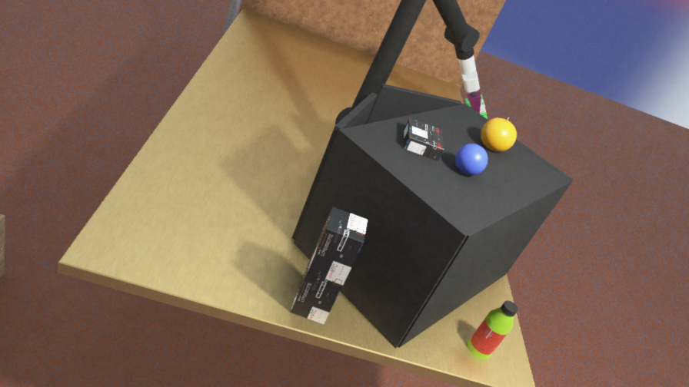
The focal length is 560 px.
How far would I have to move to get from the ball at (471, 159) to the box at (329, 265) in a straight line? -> 33.4 cm
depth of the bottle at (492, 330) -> 110.3 cm
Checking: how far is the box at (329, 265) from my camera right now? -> 99.1 cm
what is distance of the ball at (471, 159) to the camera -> 105.2 cm
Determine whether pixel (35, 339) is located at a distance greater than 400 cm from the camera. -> no
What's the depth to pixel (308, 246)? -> 119.8 cm
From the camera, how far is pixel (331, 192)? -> 111.2 cm
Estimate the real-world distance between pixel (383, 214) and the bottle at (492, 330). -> 32.8 cm
